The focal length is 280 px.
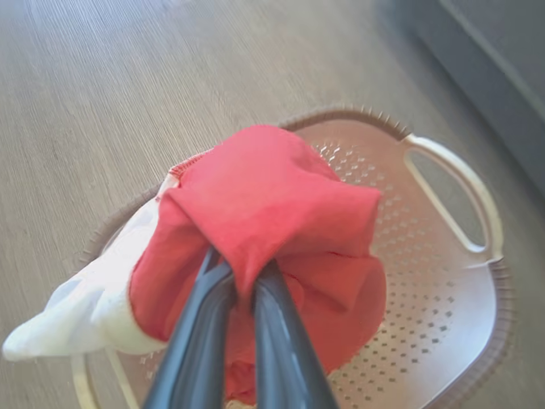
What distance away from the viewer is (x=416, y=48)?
0.463m

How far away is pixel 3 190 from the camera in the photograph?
35.6cm

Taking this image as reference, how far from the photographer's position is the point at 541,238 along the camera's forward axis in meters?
0.395

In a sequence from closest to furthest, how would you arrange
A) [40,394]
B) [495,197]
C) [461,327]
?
[461,327]
[40,394]
[495,197]

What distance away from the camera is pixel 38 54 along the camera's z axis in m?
0.412

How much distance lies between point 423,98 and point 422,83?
2.8cm

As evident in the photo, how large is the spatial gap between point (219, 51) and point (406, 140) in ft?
1.114

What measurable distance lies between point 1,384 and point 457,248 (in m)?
0.518

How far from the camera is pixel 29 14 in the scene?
43.1 centimetres

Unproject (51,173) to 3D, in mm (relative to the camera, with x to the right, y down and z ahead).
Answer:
(-314, -44, 366)

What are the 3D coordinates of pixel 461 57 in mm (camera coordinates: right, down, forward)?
(235, -184, 352)

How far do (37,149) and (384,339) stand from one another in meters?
0.509

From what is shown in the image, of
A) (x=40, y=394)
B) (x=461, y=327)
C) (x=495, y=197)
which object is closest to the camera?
(x=461, y=327)

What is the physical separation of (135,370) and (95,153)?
305 mm

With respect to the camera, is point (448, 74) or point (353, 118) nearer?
point (353, 118)

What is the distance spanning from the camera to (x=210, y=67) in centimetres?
42.6

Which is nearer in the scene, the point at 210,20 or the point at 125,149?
the point at 125,149

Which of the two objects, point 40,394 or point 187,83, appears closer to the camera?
point 40,394

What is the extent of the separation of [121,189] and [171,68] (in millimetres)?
208

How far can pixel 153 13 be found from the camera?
445 mm

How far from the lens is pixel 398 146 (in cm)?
24.3

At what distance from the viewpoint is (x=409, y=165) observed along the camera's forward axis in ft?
0.812

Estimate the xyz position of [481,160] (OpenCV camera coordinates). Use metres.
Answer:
(0.300, -0.064, 0.418)
